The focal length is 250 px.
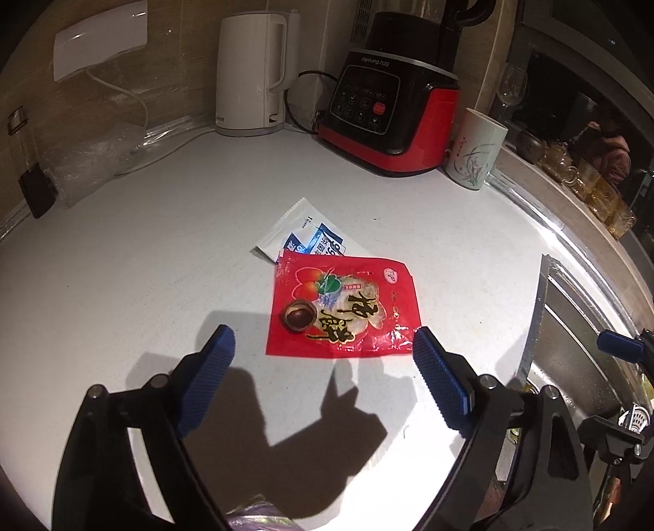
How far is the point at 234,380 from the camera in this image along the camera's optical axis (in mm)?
152

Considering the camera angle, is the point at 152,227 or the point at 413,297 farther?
the point at 152,227

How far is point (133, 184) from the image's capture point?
29.3cm

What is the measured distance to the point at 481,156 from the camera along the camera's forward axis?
337mm

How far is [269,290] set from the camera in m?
0.205

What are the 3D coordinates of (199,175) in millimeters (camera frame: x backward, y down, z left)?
(-313, -129, 176)

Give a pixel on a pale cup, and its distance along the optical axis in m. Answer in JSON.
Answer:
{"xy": [476, 153], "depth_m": 0.338}

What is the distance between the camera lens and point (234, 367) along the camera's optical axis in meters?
0.158

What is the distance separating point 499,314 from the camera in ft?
0.704

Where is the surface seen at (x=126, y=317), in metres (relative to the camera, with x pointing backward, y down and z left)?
(-0.164, 0.044, 0.168)

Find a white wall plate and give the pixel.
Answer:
(100, 39)

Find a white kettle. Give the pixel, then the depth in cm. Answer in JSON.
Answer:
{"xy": [251, 73], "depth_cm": 33.0}

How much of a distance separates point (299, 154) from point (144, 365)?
36.1 centimetres

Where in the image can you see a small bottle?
(24, 159)

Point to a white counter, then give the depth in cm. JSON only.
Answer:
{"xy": [122, 266], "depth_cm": 19.7}

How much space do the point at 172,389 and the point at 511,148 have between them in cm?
63.2

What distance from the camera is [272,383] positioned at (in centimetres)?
15.5

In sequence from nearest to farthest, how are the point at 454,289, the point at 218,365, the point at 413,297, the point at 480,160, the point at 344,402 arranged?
1. the point at 218,365
2. the point at 344,402
3. the point at 413,297
4. the point at 454,289
5. the point at 480,160

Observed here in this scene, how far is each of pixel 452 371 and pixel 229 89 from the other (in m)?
0.502

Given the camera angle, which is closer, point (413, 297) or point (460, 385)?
point (460, 385)

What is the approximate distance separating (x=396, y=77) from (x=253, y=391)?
398 millimetres

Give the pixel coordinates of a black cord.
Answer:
(288, 103)

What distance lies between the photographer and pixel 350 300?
199 mm
